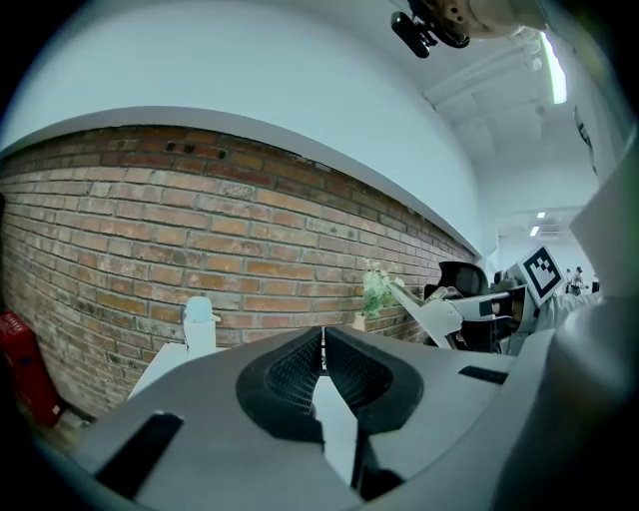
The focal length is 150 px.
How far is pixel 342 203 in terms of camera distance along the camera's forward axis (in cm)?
59.5

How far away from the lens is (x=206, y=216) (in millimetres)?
379

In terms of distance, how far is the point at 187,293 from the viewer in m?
0.35

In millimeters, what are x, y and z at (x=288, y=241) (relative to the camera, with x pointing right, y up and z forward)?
(-110, 45, 494)

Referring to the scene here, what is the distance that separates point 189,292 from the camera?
354 mm

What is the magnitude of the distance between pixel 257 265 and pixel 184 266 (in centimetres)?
22.2

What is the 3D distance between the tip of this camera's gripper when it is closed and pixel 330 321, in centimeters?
50.6

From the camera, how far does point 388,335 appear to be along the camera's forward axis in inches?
28.55

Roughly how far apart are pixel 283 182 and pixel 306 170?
0.349 feet

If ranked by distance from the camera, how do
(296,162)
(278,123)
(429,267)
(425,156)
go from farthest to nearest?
(429,267) → (425,156) → (296,162) → (278,123)

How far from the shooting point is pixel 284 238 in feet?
1.60

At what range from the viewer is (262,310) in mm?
452

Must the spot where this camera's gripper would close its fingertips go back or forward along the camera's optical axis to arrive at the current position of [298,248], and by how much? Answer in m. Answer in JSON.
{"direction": "forward", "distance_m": 0.401}

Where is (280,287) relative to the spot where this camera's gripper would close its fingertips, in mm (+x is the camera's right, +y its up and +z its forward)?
(-143, -57, 371)

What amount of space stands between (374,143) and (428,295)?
34.45 inches

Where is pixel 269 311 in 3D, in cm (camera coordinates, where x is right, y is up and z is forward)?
(-17.0, -18.9, 46.2)

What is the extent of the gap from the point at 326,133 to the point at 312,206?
25.0 cm

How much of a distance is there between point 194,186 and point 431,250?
133.7 centimetres

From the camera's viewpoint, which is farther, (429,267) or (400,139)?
(429,267)

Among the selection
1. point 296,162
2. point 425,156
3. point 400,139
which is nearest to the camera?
point 296,162

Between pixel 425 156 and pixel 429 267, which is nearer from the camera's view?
pixel 425 156

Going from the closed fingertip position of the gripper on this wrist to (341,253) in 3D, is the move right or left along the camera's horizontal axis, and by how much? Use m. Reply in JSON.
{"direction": "right", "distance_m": 0.075}

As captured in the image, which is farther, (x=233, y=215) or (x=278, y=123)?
(x=233, y=215)

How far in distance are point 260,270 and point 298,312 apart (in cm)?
19.7

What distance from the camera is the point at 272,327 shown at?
465mm

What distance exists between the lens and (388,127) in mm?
538

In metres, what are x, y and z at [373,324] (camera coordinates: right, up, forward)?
(0.256, -0.342, 0.669)
